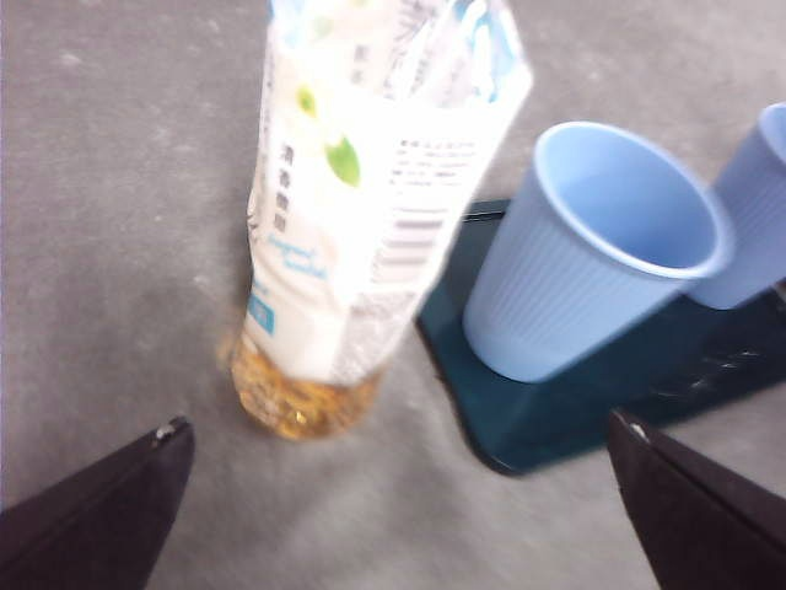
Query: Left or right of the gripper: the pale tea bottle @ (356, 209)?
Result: Pretty sure it's left.
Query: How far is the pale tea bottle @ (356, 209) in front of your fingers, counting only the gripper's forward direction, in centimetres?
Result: 2.7 centimetres or so.
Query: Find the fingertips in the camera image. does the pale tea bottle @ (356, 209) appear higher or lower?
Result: The pale tea bottle @ (356, 209) is higher in the camera image.
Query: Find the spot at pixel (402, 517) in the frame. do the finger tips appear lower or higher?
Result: In the frame, the finger tips appear higher than the spot at pixel (402, 517).
